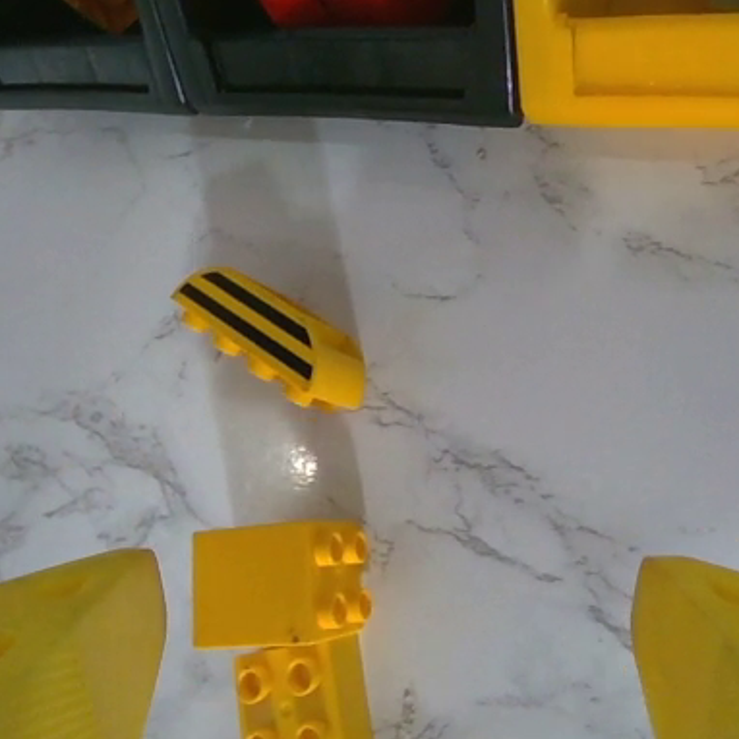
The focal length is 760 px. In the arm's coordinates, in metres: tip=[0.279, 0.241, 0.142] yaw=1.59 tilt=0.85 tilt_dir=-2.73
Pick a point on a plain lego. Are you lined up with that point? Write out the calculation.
Plain lego: pixel (283, 589)
Going straight down, the gripper lands at: (592, 578)
Gap right in the picture ~ -0.076 m
Gap up in the picture ~ -0.003 m
Picture right, in the arm's axes = (cos(yaw), sin(yaw)) = (cos(1.59), sin(1.59)) = (-0.019, 1.000)
Picture up, in the arm's axes = (-sin(yaw), cos(yaw)) = (-1.000, -0.019)
Move = gap right * picture right + gap up * picture up = -0.076 * (-0.019, 1.000) + (-0.003) * (-1.000, -0.019) = (0.004, -0.076) m
Goal = tip + move = (0.279, 0.241) + (0.004, -0.076) = (0.283, 0.165) m
Distance to move = sqrt(0.004**2 + (-0.076)**2) = 0.076 m
Lined up (within 0.02 m)? 0.076 >= 0.02, so no
